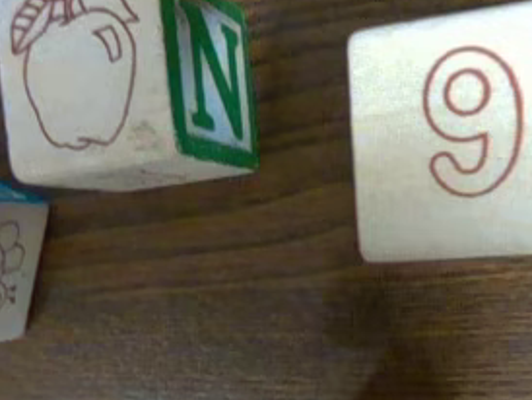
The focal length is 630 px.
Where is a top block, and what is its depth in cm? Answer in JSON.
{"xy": [121, 37], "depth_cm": 9.4}
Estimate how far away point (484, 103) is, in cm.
7.8
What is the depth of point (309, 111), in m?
0.117
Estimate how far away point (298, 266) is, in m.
0.121
